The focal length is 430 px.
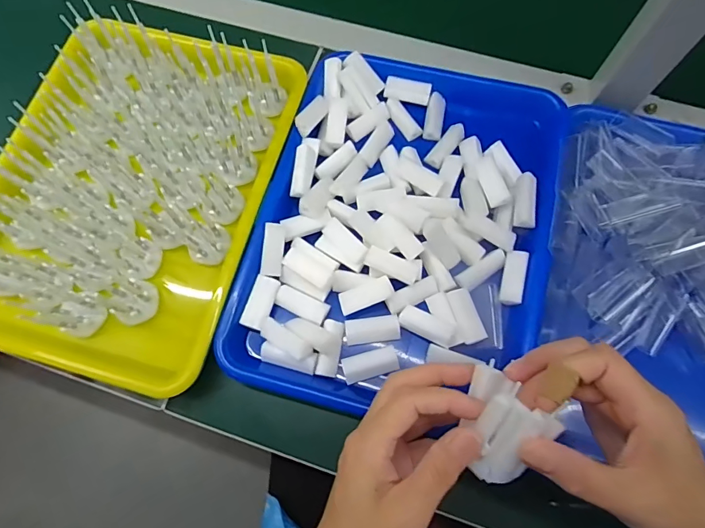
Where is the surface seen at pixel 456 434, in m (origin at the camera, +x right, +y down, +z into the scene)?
(0.060, 0.099, 0.250)

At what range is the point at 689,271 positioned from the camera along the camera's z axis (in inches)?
13.89

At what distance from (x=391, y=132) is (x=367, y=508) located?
0.322 metres

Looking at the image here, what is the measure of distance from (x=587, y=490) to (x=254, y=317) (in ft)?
0.851

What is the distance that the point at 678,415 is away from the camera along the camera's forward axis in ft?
0.753

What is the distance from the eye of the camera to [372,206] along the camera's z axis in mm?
387

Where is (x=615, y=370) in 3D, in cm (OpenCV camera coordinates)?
(14.2, 5.8, 23.3)

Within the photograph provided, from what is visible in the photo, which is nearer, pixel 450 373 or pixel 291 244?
pixel 450 373

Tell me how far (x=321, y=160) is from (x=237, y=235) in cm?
11.0

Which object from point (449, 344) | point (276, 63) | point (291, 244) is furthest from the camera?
point (276, 63)

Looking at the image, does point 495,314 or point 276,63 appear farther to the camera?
point 276,63

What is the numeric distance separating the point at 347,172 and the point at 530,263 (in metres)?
0.180

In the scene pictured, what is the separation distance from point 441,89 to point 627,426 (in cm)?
33.6

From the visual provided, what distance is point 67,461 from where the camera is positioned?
37.86 inches

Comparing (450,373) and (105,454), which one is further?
(105,454)

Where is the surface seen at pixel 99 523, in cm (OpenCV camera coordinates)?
(-56.9, 58.3, 96.8)

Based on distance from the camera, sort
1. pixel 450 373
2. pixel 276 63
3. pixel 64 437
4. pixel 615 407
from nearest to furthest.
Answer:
pixel 615 407 → pixel 450 373 → pixel 276 63 → pixel 64 437

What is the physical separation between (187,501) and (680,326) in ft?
3.666

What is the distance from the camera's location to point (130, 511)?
1005mm

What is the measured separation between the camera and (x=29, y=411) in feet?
3.150

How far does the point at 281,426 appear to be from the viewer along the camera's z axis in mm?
365

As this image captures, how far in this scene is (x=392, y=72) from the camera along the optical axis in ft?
1.411

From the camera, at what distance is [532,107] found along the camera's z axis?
0.414 m
